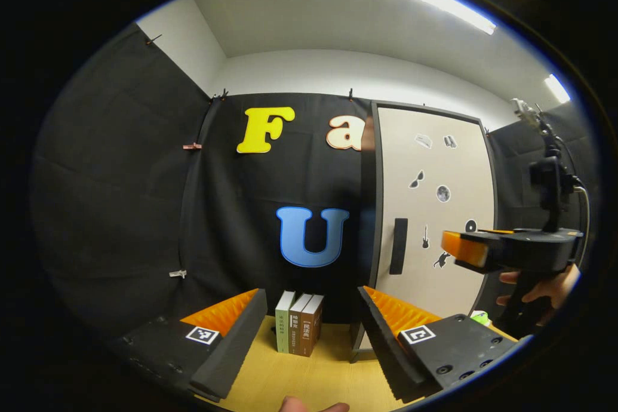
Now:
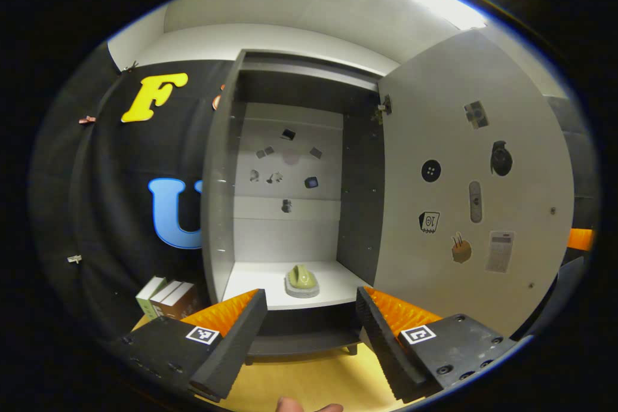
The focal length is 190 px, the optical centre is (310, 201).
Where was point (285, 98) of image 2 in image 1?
hidden
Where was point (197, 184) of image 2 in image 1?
[323, 213]
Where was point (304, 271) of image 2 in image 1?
hidden
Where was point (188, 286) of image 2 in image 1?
[320, 297]
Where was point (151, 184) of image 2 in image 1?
[280, 212]
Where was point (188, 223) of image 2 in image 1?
[313, 245]
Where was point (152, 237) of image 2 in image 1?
[276, 257]
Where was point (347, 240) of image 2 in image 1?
hidden
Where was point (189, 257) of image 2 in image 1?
[311, 274]
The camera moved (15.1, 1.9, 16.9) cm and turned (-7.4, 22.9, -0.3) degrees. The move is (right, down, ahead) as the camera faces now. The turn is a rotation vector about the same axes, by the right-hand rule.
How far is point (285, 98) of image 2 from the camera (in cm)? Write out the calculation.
Same point in image 1: hidden, so can't triangulate
Estimated depth ≈ 53.4 cm
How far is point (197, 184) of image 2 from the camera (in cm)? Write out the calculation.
Same point in image 1: (323, 213)
Lens distortion: too large to triangulate
Estimated depth ≈ 62.3 cm
